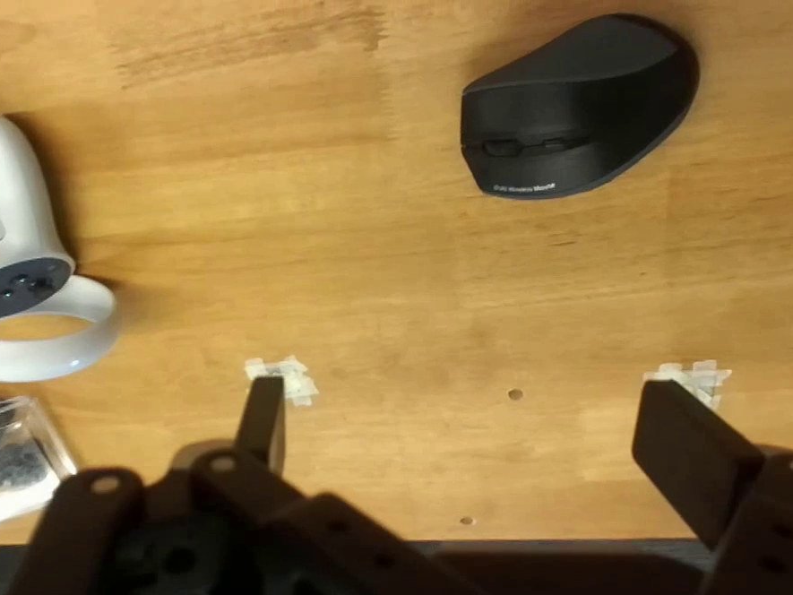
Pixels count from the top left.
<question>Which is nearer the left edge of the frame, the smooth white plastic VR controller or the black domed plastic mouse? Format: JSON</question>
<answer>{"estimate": "the smooth white plastic VR controller"}</answer>
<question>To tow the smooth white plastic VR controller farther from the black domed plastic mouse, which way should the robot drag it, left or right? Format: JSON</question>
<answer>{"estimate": "left"}</answer>
